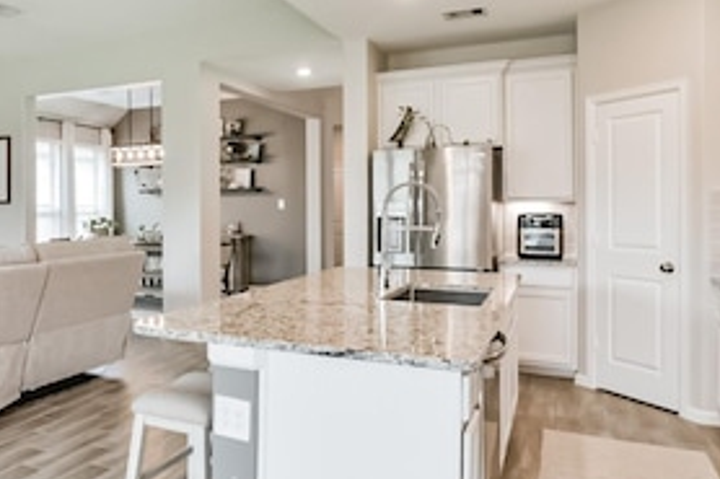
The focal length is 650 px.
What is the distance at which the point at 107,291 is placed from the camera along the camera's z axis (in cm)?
433

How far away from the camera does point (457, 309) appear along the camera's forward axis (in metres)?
2.79

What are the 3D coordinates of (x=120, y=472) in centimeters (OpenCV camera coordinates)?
(-118, 114, 305)

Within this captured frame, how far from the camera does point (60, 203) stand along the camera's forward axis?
864cm

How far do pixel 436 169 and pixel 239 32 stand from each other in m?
2.05

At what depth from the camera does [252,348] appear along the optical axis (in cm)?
211

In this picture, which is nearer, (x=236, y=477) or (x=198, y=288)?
(x=236, y=477)

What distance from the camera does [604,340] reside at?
5083 millimetres

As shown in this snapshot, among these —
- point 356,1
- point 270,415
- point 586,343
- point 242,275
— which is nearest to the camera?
point 270,415

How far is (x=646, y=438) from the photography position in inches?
166

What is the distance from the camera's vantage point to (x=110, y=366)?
488 centimetres

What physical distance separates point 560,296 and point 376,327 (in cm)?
328

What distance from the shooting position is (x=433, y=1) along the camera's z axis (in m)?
4.50

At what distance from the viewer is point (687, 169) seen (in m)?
4.59

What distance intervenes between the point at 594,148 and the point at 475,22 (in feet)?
3.98

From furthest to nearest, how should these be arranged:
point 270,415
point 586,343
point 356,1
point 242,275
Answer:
point 242,275 > point 586,343 > point 356,1 > point 270,415

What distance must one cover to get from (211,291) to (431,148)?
2354 millimetres

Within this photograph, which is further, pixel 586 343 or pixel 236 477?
pixel 586 343

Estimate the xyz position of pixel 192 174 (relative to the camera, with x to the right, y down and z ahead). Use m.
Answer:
(-1.56, -0.59, 5.73)

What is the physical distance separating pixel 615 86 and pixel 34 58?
17.6 feet

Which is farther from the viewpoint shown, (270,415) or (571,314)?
(571,314)

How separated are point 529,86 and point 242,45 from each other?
90.5 inches

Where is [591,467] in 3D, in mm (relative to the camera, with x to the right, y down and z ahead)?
(1042, 1104, 3705)
